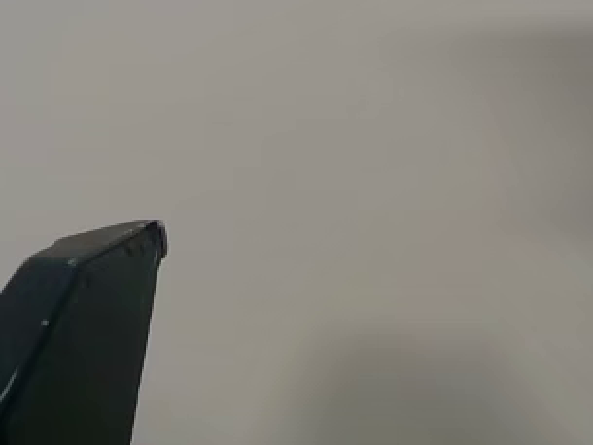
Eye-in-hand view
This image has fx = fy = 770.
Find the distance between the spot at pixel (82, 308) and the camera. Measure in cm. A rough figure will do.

8 cm

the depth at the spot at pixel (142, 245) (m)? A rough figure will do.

0.10 m

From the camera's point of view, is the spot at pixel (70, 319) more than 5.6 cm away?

Yes

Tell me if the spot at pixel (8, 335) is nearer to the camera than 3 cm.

No

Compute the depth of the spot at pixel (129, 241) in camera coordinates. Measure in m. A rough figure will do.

0.09 m

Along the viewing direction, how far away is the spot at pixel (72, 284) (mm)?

75 mm

